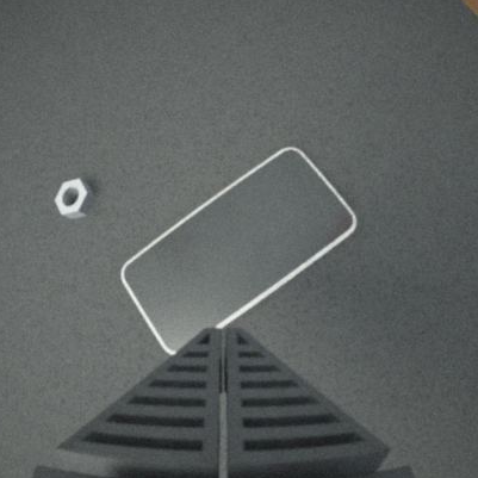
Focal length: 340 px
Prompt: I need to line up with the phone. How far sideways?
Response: Right by 0.9 centimetres

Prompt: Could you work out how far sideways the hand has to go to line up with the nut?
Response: Left by 12.1 centimetres

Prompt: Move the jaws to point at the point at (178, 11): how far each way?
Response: Left by 4.4 centimetres, up by 18.1 centimetres

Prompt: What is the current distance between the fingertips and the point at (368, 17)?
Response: 31.0 centimetres

